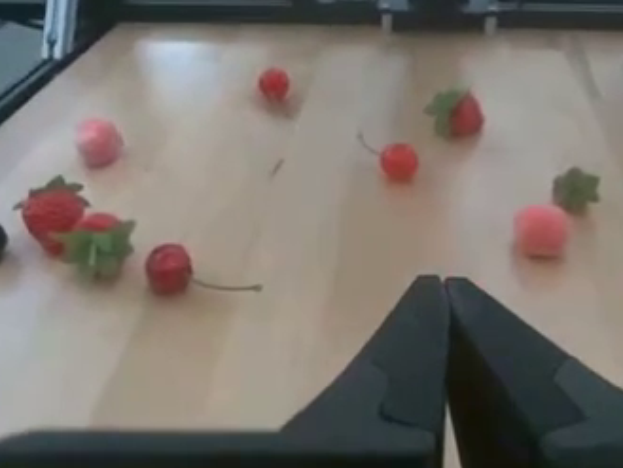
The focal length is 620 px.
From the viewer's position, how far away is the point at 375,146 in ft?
1.469

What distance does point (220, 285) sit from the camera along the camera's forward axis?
1.123 feet

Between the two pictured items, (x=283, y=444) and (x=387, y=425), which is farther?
(x=387, y=425)

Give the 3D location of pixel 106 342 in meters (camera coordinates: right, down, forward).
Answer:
(-0.099, 0.053, 0.316)

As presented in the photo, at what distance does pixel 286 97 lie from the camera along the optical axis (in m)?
0.525

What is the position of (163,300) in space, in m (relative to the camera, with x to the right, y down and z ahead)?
(-0.076, 0.035, 0.336)

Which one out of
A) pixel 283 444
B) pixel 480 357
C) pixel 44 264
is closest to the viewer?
pixel 283 444

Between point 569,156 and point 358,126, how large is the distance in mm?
161

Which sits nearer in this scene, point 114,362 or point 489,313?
point 489,313

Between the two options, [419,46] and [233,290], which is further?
[419,46]

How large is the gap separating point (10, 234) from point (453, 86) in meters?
0.356

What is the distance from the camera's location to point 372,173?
42.0 centimetres

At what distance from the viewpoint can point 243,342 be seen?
308 mm

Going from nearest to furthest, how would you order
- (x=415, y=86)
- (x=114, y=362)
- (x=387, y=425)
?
(x=387, y=425) → (x=114, y=362) → (x=415, y=86)

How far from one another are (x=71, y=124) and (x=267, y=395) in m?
0.328

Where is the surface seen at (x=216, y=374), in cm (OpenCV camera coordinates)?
(-4.2, 6.5, 29.3)

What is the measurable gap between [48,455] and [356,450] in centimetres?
1.7

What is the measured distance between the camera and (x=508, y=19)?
0.631m

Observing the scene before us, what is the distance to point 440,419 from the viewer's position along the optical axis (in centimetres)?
6.0

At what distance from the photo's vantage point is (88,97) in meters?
0.548

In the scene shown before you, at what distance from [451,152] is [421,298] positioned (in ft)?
1.187

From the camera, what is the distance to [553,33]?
613 mm

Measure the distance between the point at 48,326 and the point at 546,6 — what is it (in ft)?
1.876
